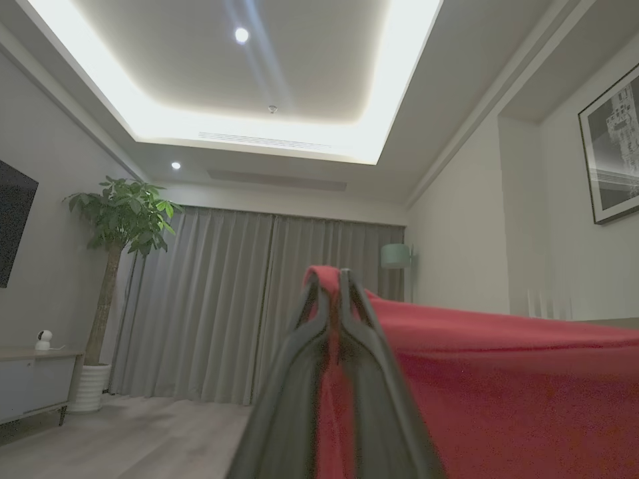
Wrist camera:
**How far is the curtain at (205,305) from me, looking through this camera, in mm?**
3463 mm

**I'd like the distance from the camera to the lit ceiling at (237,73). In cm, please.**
242.7 cm

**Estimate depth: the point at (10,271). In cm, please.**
200.0 cm

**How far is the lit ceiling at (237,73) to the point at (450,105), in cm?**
153.6 cm

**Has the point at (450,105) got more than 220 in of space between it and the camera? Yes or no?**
no

